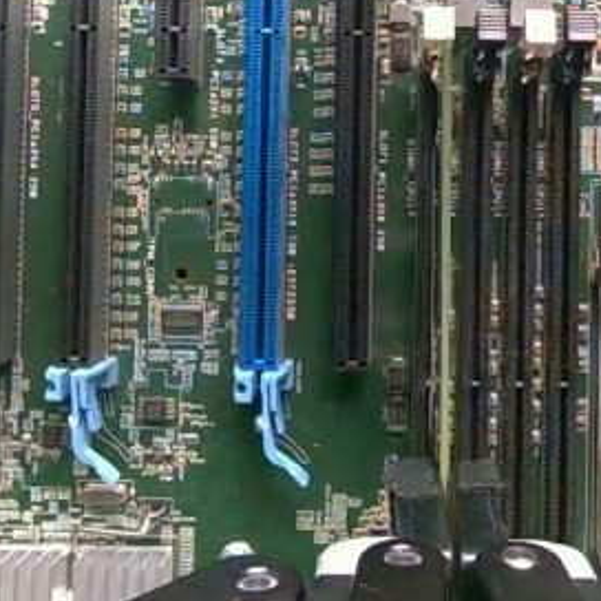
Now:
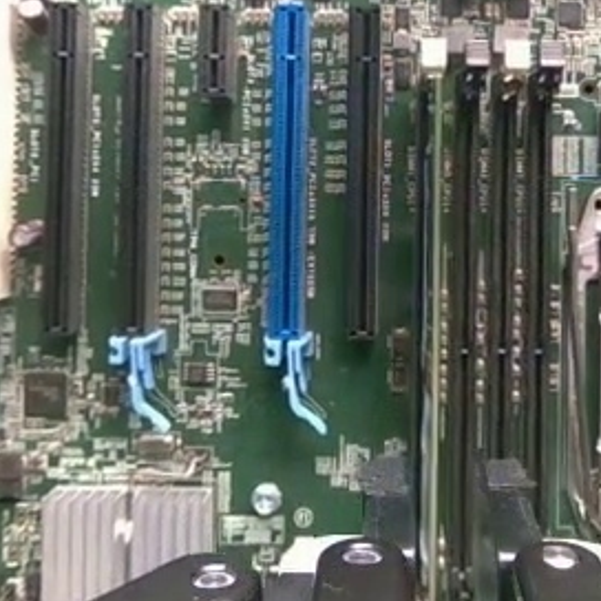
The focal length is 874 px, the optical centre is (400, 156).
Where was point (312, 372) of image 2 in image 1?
[292, 408]
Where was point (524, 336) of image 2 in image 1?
[547, 366]
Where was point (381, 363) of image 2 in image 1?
[375, 398]
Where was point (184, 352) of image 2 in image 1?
[139, 384]
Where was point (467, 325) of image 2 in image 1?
[478, 353]
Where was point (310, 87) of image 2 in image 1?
[291, 67]
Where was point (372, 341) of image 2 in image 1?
[364, 372]
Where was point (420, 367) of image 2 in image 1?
[422, 403]
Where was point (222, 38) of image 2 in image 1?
[184, 7]
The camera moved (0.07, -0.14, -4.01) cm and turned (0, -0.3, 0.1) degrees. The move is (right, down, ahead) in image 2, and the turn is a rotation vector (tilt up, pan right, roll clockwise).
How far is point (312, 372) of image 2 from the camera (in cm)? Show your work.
Same point in image 1: (292, 408)
Lens distortion: small
Corrected for the turn = (292, 408) rotated by (0, 0.3, -0.1) degrees = (297, 408)
Shift in y = 408 − 372 = 36 px
Pixels from centre = 408 − 156 = 252 px
Depth = (focal length × move down − pixels from centre × move ahead) ÷ shift = (874 × (-0.14) − 252 × (-4.01)) ÷ 36 = (-122.36 − (-1010.52)) ÷ 36 = 888.16 ÷ 36 = 24.7 cm
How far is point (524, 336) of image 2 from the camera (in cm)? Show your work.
Same point in image 1: (547, 366)
Lens distortion: small
Corrected for the turn = (547, 366) rotated by (0, 0.3, -0.1) degrees = (552, 366)
Shift in y = 366 − 336 = 30 px
Pixels from centre = 366 − 156 = 210 px
Depth = (focal length × move down − pixels from centre × move ahead) ÷ shift = (874 × (-0.14) − 210 × (-4.01)) ÷ 30 = (-122.36 − (-842.1)) ÷ 30 = 719.74 ÷ 30 = 24.0 cm
